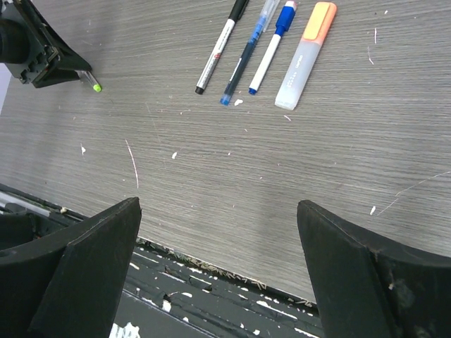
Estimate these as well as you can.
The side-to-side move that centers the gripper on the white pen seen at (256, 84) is 4.1 cm right.
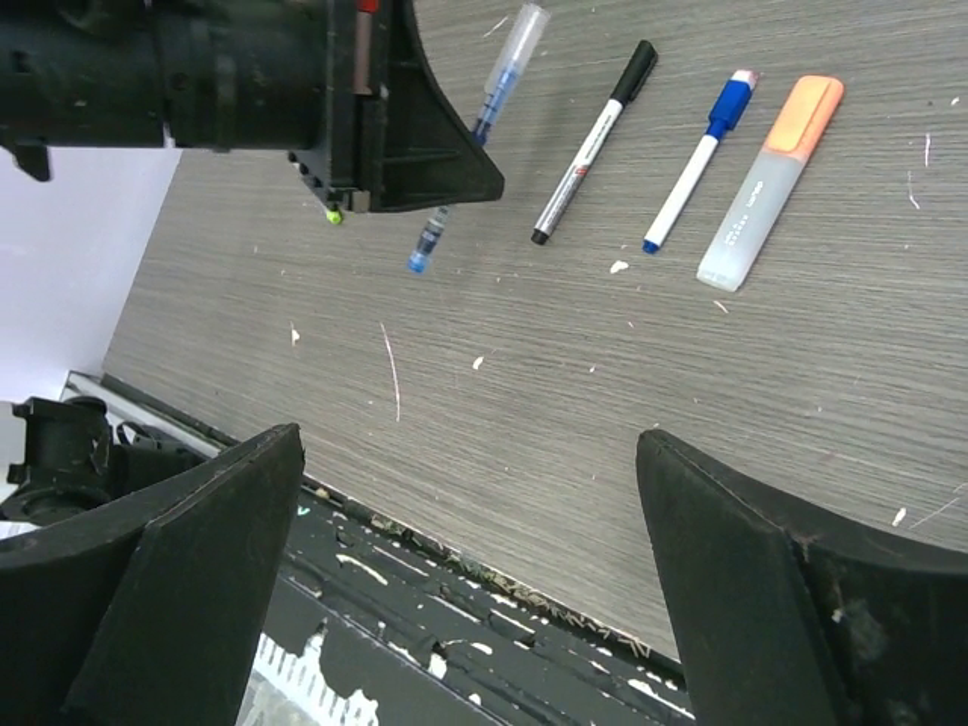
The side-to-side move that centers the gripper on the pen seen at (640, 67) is 10.4 cm right.
